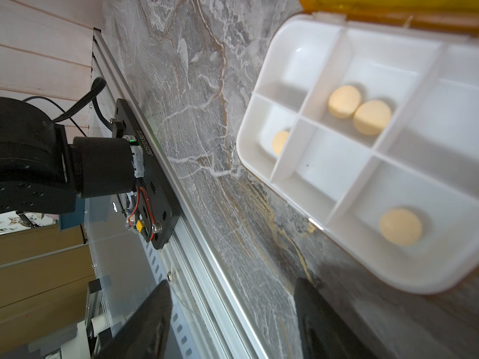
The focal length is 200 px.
### How far does the tray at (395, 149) sit to either side of the jaws?
Right by 5.8 cm.

### Compute the depth of the tray in camera coordinates.
7.3 cm.

